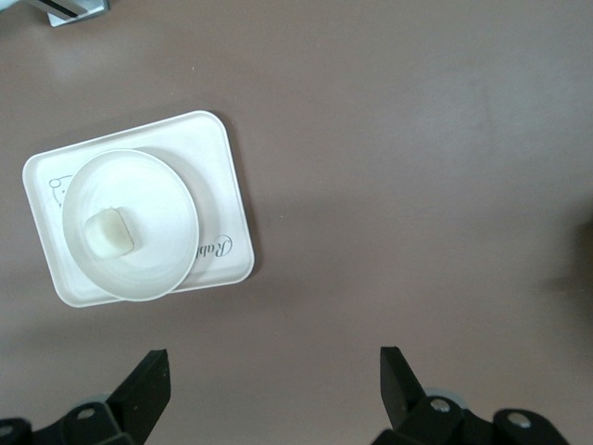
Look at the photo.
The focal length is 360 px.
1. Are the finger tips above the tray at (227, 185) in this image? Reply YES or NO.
NO
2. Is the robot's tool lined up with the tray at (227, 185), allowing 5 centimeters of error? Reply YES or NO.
NO
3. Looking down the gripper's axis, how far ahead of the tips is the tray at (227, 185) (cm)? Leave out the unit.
29.5
